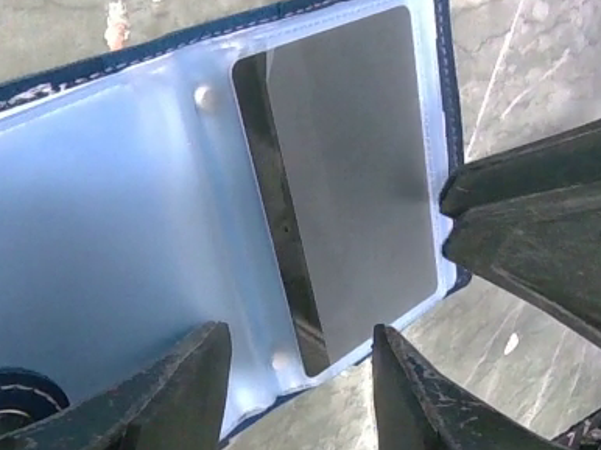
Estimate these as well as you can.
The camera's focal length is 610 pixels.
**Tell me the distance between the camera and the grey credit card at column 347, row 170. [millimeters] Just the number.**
154

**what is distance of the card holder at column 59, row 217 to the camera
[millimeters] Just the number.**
120

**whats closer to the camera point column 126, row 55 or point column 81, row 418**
point column 81, row 418

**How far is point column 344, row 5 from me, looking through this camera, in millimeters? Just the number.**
145

